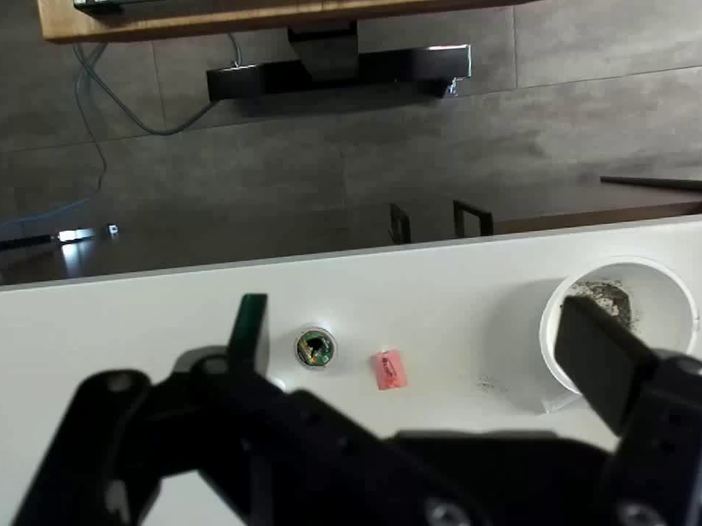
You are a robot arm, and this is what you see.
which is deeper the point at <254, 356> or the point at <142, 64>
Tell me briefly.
That would be the point at <142, 64>.
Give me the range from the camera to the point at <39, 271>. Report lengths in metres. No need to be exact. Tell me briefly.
I'd estimate 1.2 m.
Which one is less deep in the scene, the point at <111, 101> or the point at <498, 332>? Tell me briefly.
The point at <498, 332>, it seems.
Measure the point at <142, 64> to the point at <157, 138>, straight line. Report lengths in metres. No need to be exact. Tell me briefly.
About 0.2 m, straight-line.
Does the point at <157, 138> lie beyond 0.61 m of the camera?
yes
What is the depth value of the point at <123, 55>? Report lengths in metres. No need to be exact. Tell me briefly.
1.4 m or so.
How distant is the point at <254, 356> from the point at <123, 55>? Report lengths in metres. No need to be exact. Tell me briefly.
About 1.5 m.
